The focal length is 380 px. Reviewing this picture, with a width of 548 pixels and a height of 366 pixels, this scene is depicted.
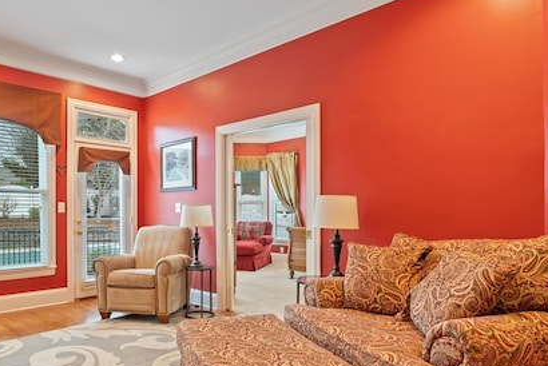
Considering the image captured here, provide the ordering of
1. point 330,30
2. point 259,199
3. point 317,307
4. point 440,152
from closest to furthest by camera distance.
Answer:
point 317,307 → point 440,152 → point 330,30 → point 259,199

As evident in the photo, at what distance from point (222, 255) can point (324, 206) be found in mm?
1722

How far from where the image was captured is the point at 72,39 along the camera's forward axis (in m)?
3.77

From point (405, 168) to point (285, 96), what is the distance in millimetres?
1362

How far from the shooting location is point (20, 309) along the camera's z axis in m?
3.75

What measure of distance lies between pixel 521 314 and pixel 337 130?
1996 mm

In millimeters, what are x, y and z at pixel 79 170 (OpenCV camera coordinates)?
(-2387, -156, 4401)

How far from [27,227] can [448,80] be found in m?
4.29

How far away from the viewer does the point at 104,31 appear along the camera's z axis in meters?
3.65

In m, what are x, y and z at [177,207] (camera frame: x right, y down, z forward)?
(-1.24, 0.32, 4.70)

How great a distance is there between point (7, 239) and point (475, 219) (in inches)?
172

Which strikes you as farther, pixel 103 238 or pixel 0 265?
pixel 103 238

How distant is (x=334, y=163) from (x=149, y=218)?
9.33 ft

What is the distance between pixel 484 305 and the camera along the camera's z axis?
178cm

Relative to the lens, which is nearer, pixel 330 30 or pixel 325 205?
pixel 325 205

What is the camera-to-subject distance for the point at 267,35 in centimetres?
387

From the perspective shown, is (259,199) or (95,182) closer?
(95,182)

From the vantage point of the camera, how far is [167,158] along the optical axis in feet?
15.9

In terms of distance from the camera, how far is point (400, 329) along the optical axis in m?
2.02

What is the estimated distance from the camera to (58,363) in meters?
2.39

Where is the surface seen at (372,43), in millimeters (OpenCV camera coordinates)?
(741, -1084, 3229)

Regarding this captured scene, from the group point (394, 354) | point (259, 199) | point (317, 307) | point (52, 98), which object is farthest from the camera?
point (259, 199)

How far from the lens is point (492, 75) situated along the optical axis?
270 centimetres
